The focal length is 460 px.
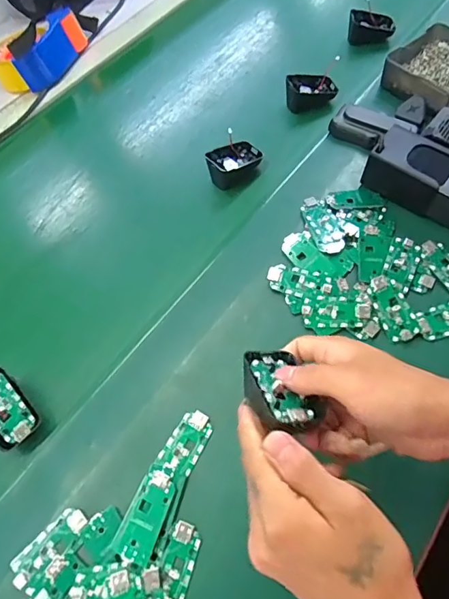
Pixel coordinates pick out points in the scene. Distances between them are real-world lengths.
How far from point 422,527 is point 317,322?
9.34 inches

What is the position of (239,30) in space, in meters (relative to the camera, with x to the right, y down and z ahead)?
(0.026, -0.454, 0.721)

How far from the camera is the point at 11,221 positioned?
751mm

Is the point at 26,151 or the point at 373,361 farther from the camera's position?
the point at 26,151

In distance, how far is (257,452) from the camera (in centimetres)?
30.6

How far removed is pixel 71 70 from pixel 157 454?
622 mm

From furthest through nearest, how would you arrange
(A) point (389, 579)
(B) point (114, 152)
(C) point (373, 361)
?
(B) point (114, 152)
(C) point (373, 361)
(A) point (389, 579)

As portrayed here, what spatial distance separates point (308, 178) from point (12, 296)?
0.500 m

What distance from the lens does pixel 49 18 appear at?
68.8 centimetres

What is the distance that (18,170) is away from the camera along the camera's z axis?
2.446 feet

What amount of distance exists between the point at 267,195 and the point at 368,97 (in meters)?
0.213

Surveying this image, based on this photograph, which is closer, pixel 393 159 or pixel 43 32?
pixel 393 159

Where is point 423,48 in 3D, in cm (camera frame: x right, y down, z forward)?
(27.8, -35.0, 59.7)

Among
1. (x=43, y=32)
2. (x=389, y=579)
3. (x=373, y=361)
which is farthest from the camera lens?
(x=43, y=32)

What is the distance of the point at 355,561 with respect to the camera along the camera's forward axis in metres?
0.270

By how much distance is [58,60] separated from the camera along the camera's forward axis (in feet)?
2.294

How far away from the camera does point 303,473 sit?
0.291 metres

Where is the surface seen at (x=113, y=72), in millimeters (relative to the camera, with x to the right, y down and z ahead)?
(-198, -406, 775)

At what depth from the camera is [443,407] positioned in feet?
0.985

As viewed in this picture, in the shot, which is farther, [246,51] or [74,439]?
[246,51]

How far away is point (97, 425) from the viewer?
45.0 centimetres

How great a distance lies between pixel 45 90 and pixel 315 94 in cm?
42.9
